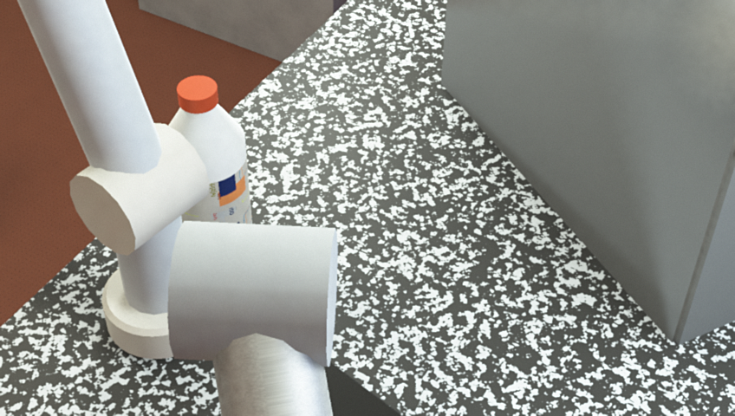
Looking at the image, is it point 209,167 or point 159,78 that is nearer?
point 209,167

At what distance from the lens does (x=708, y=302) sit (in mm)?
882

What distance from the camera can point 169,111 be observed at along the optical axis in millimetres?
2452

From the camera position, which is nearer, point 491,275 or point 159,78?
point 491,275

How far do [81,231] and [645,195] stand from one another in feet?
4.981

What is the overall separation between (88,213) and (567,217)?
41.4cm

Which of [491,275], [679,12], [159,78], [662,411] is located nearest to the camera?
[679,12]

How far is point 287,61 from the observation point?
116.5cm

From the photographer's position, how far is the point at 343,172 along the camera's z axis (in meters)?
1.045

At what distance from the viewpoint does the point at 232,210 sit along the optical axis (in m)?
0.915

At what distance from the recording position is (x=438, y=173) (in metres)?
1.046

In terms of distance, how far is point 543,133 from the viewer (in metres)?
0.986

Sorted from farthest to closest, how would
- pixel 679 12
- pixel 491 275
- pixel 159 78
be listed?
pixel 159 78
pixel 491 275
pixel 679 12

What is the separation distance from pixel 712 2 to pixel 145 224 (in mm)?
404

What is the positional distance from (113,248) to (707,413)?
1.492 feet

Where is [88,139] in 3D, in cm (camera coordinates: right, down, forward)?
(-18.8, -4.6, 77.3)

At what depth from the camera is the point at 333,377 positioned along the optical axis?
86.7 cm

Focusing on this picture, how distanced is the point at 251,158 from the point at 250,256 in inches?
24.49

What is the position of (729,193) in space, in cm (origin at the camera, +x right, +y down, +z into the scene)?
(25.0, -1.0, 79.2)

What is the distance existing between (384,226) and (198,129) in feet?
0.680

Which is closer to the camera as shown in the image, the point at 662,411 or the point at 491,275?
the point at 662,411

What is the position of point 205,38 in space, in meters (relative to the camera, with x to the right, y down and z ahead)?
(-0.373, -0.391, 2.643)

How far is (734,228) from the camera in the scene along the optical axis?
2.710 ft
